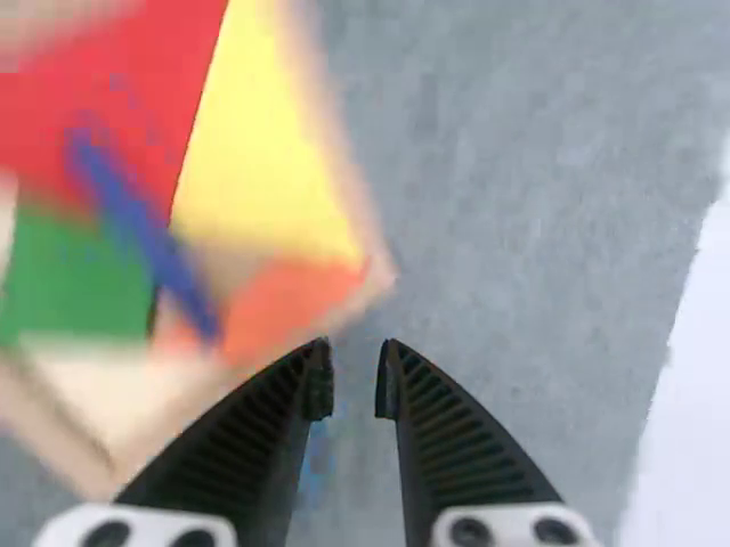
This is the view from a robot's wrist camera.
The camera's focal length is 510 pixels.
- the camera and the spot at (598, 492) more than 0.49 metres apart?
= No.
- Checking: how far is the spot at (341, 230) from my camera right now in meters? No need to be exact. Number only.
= 0.18
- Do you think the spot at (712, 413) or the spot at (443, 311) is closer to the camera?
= spot at (443, 311)
